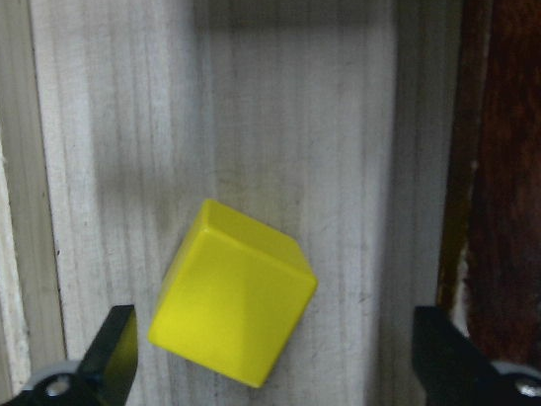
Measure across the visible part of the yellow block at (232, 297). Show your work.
True size ≈ 6.4 cm
Edge pixels: (201, 363), (267, 226)
Size in the image = √((267 - 201)² + (363 - 226)²) = 152 px
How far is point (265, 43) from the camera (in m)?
0.20
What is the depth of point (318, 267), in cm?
21.9
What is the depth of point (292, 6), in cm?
19.9
